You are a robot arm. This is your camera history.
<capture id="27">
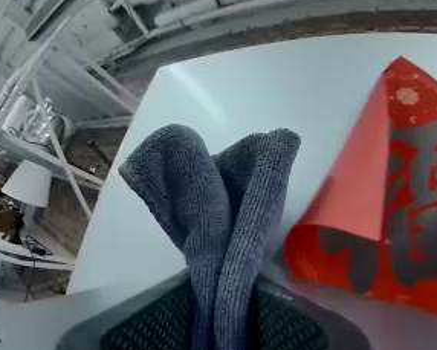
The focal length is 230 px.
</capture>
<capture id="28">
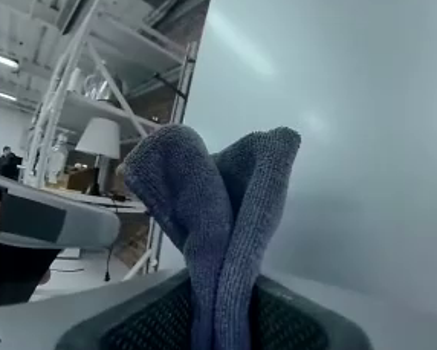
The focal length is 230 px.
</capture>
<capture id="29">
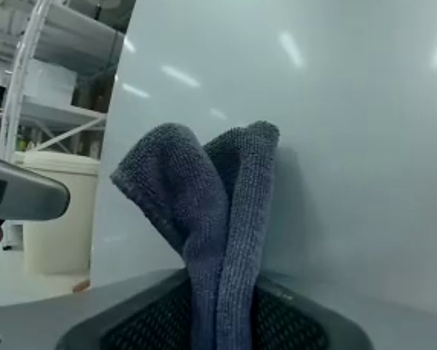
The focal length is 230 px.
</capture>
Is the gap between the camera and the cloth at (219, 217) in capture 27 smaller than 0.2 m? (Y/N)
Y.
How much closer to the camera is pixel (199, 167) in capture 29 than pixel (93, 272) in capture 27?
0.095 m.
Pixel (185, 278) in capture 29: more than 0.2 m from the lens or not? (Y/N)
N.
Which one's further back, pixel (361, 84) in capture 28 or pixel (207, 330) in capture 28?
Pixel (361, 84) in capture 28.
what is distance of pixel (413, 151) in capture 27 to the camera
Approximately 0.105 m.
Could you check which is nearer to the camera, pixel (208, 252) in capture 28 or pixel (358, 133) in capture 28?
Pixel (208, 252) in capture 28.
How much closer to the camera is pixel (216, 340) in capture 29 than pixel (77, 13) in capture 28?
1.666 m.
